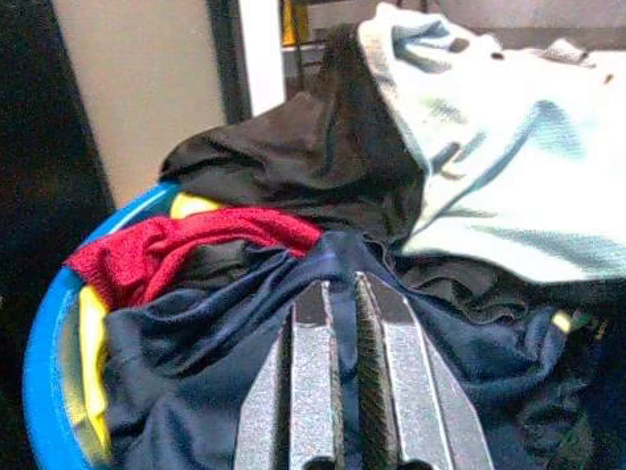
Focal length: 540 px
Judging by eye, the surface at x=322, y=148 is 0.336 m from the camera.
The surface at x=5, y=278 has a depth from the camera of 0.287 m.
The direct distance between the surface at x=99, y=77 and the surface at x=88, y=317 works out to 0.738 m.
Seen from the camera, the surface at x=88, y=317 lies at a depth of 0.282 m.
The Euclidean distance from the surface at x=438, y=47 to the surface at x=5, y=278 measures 0.287 m.
In camera coordinates, the surface at x=438, y=47 has a depth of 0.337 m.
The estimated depth of the surface at x=311, y=434 from the camera is 0.072 m.
